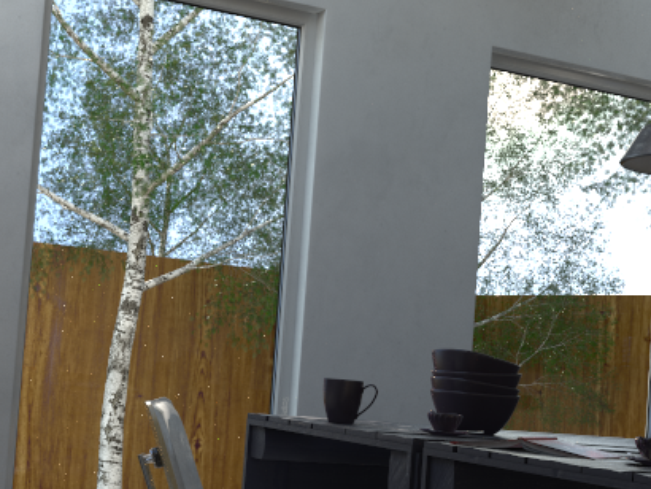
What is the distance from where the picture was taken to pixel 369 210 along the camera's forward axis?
4762 millimetres

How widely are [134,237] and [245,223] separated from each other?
40 centimetres

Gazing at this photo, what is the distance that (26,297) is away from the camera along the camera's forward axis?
13.7 ft

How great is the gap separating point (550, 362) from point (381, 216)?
94 centimetres

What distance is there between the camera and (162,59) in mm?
4485

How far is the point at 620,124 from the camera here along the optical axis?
5452 millimetres

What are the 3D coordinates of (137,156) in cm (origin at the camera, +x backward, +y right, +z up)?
(-443, -60, 28)

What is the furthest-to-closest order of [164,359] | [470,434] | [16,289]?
[164,359]
[16,289]
[470,434]

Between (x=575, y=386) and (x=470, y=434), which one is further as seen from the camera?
(x=575, y=386)

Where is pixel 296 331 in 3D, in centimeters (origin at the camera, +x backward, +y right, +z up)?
(-465, -11, -29)

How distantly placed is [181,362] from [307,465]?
88 cm

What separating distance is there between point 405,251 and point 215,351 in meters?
0.78

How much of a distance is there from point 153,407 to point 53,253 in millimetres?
1245

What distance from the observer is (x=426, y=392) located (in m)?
4.85

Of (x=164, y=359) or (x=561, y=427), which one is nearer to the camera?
(x=164, y=359)

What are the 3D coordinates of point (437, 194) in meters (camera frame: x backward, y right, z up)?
(-4.91, 0.39, 0.17)

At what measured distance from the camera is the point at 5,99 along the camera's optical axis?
411cm

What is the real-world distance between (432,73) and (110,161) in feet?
4.05

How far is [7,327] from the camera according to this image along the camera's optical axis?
4085 mm

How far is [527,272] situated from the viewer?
5.20 m

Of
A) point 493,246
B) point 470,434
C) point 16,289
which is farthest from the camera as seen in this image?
point 493,246

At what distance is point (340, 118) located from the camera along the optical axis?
4.71m
